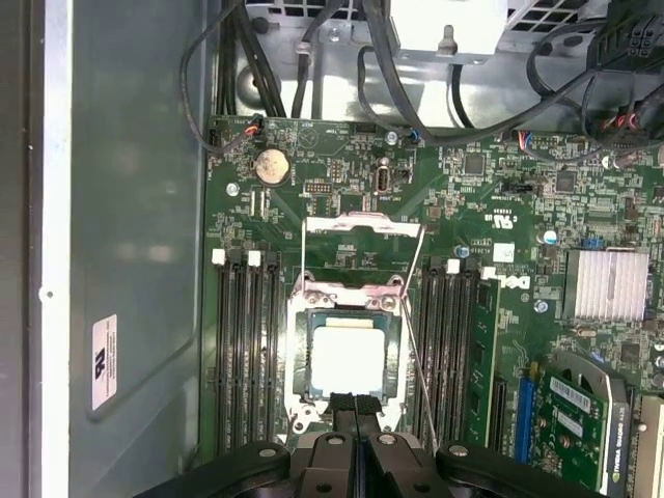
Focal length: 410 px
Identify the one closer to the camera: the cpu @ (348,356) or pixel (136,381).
Pixel (136,381), by the look of it.
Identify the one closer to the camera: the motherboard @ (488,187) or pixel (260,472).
Pixel (260,472), by the look of it.
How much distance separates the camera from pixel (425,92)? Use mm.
Estimated at 262 mm.
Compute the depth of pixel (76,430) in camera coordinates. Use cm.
Maybe 12.8 cm.
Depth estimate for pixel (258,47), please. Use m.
About 0.251 m from the camera.
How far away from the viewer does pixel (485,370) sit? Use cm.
Around 23.4 cm.
